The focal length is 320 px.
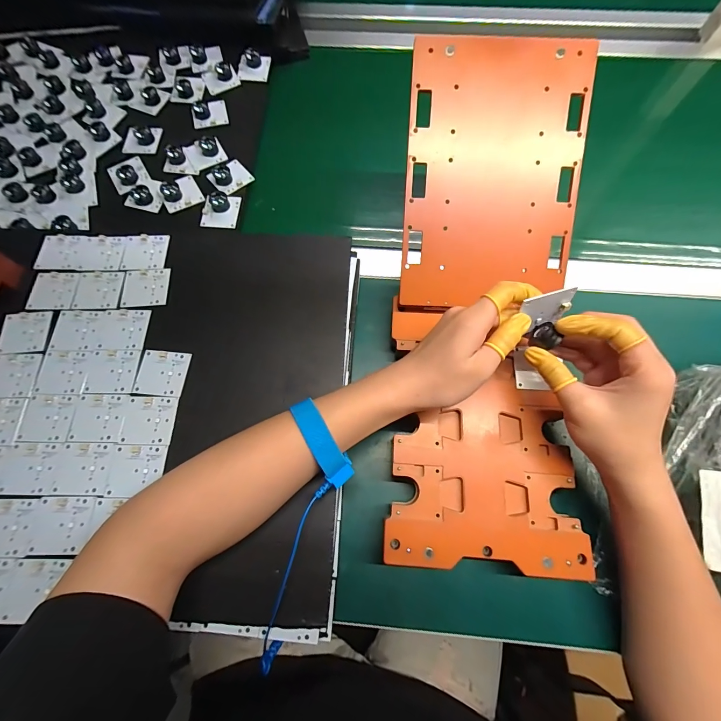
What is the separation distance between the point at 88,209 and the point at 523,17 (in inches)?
30.68

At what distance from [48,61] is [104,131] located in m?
0.146

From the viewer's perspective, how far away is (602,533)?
0.936 ft

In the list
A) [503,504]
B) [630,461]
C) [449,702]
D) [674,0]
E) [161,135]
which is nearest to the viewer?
[630,461]

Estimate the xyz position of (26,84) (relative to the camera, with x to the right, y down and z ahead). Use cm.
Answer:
(-46.2, -38.2, 44.4)

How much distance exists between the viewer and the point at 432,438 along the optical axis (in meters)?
0.295

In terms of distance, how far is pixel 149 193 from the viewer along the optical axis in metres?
0.398

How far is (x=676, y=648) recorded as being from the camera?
0.227m

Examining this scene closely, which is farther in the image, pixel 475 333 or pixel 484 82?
pixel 484 82

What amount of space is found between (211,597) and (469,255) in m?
0.362

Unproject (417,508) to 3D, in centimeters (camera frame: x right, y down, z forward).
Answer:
(4.9, 12.8, 27.7)

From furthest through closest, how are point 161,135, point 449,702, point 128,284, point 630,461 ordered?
point 161,135, point 449,702, point 128,284, point 630,461

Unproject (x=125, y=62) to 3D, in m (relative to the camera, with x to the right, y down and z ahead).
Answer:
(-0.336, -0.426, 0.458)

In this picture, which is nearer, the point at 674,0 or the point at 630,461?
the point at 630,461

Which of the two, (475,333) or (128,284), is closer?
(475,333)

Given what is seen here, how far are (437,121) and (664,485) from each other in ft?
1.140

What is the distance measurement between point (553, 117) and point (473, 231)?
0.381 feet

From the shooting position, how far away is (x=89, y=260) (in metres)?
0.341

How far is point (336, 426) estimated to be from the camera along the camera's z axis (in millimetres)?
243

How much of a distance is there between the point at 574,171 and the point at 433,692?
0.587m

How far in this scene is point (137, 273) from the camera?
1.120ft

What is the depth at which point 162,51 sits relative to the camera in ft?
1.515

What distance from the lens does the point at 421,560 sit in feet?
0.865
